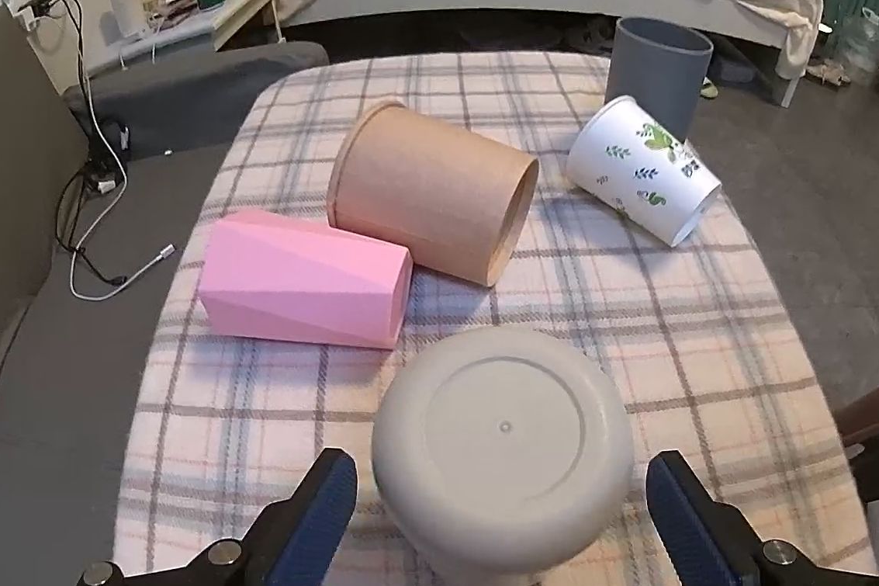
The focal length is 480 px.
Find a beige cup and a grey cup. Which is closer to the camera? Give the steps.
Beige cup: at (503, 459), depth ~ 10.8 cm
Grey cup: at (658, 73), depth ~ 27.3 cm
Compare the depths: 10.8 < 27.3
Closer: beige cup
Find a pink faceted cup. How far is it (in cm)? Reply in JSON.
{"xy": [305, 289], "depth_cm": 20.0}
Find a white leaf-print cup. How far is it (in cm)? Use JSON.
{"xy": [641, 169], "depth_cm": 25.7}
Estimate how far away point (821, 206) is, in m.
1.142
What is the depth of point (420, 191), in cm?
21.4
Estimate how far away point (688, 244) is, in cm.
29.4
